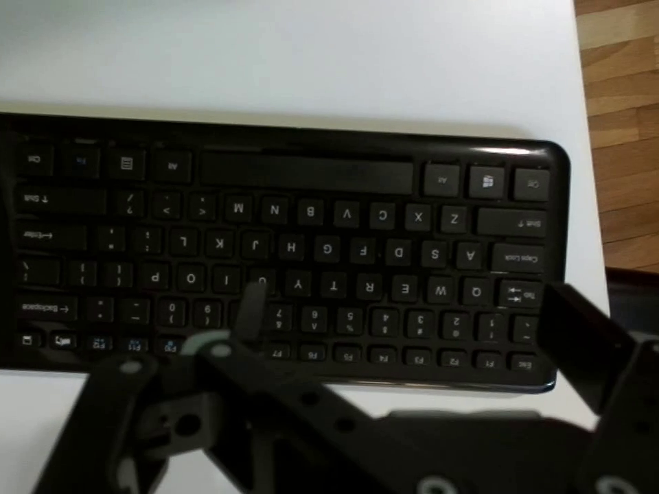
| distance camera to pixel 570,253 | 0.29 meters |
| distance between pixel 432,234 and pixel 132,403 | 0.20 meters |
| closer: pixel 425,27 or pixel 132,403 | pixel 132,403 |
| more distant: pixel 75,389 or pixel 618,200 | pixel 618,200 |
| real distance pixel 108,309 to pixel 618,200 | 1.05 meters |
| pixel 432,234 depth from viewpoint | 0.27 meters |
